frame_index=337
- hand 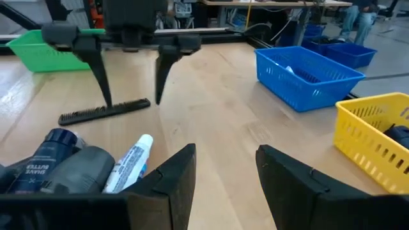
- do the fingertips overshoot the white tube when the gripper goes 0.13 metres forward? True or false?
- true
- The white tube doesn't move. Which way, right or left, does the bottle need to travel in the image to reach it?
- right
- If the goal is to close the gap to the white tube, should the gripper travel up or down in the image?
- down
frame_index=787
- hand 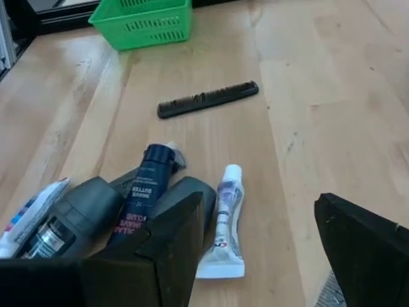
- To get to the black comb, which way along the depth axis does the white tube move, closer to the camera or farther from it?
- farther
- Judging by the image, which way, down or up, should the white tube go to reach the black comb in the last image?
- up
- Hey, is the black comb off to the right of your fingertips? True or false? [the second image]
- false
